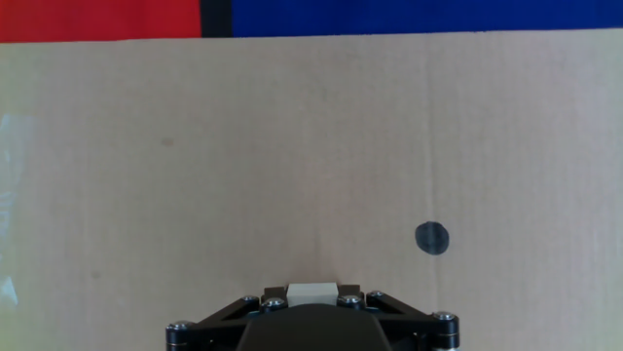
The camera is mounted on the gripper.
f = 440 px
Prompt: Give me the depth of the spot at x=286, y=221.
(a) 58.2 centimetres
(b) 19.8 centimetres
(c) 40.6 centimetres
(d) 28.3 centimetres
Response: (d)

Prompt: How distant is the spot at x=78, y=287 from the spot at x=586, y=283?
(a) 32.9 centimetres
(b) 51.4 centimetres
Response: (a)

Prompt: What is the depth value of the spot at x=586, y=283?
(a) 29.2 centimetres
(b) 13.7 centimetres
Response: (a)

Prompt: what depth is the spot at x=78, y=287 at
(a) 27.7 centimetres
(b) 13.7 centimetres
Response: (a)

Prompt: What is the distance between the camera and the spot at x=24, y=29?
(a) 54.6 centimetres
(b) 27.9 centimetres
Response: (b)

Prompt: How far off is the spot at x=550, y=273 from whoever took this picture?
(a) 60.0 centimetres
(b) 41.8 centimetres
(c) 20.3 centimetres
(d) 29.1 centimetres
Response: (d)

